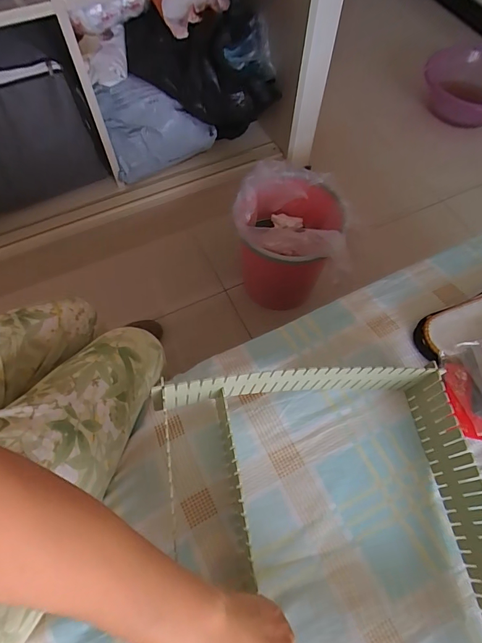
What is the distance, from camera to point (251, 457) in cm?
43.9

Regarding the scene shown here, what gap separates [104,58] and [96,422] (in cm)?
87.7

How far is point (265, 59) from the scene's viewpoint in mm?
961

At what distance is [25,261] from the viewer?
1024 millimetres

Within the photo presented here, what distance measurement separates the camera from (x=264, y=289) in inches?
42.36

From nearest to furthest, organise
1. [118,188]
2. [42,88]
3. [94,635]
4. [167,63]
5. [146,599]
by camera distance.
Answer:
[146,599] → [94,635] → [42,88] → [167,63] → [118,188]

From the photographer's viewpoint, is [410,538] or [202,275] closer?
[410,538]

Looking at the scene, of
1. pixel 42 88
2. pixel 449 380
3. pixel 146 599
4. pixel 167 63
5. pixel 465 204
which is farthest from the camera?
pixel 465 204

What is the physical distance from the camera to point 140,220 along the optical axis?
1.07 meters

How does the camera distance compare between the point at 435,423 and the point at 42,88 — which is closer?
the point at 435,423

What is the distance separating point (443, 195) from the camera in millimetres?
1243

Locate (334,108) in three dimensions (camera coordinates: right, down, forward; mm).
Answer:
(369, -844, 1512)

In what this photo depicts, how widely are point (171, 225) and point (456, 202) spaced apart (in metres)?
0.92

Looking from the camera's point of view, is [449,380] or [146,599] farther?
[449,380]

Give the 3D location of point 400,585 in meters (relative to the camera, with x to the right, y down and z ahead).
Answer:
(0.162, 0.268, 0.388)

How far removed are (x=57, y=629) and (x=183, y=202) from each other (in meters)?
0.95

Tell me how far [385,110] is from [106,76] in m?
1.09

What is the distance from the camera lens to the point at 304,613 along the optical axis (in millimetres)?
379

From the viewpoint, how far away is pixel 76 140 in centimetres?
88.2

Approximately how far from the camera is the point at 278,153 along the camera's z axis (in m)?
1.15

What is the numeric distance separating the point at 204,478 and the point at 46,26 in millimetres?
818

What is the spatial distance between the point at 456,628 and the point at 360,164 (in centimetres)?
139.4

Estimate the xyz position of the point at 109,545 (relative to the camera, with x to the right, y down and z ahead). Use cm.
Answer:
(-7.6, 13.0, 22.1)
